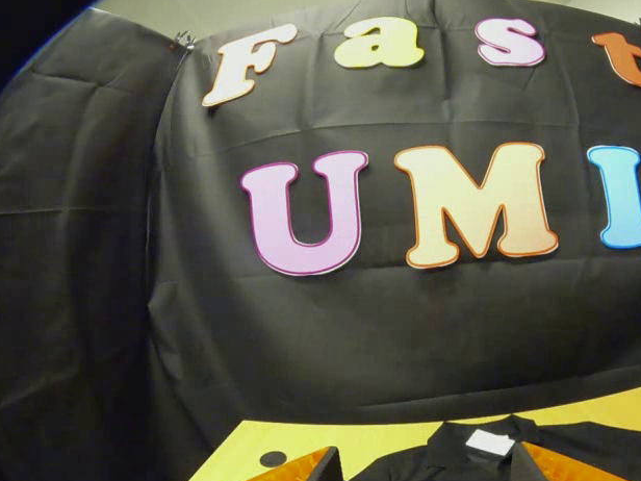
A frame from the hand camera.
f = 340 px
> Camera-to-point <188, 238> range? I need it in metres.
0.836
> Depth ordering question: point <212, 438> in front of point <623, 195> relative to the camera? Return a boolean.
false
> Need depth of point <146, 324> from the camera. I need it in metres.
0.825
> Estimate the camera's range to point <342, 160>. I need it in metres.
0.724
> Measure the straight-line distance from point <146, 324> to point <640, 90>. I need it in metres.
1.588
